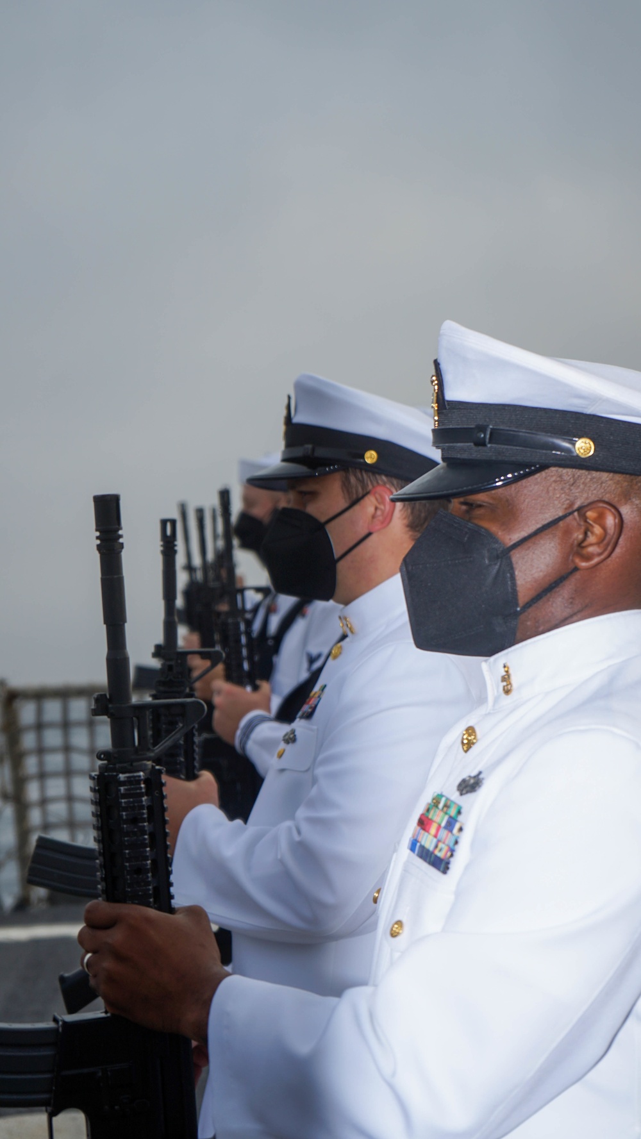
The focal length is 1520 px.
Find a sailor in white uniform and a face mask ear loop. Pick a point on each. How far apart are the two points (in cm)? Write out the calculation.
Sailor in white uniform: pixel (340, 713), depth ≈ 193.1 cm
Face mask ear loop: pixel (543, 529), depth ≈ 147.0 cm
Gap across the image ≈ 29.2 cm
Depth gap = 193.1 − 147.0 = 46.1 cm
Straight-line distance = √(gap across the image² + depth gap²) = √(29.2² + 46.1²) = 54.6 cm
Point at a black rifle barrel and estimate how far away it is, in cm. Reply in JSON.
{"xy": [114, 613], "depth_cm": 165.1}
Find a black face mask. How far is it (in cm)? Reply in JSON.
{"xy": [465, 587], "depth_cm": 151.6}
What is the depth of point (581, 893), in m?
1.252
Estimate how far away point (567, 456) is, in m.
1.461
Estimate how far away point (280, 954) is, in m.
1.940
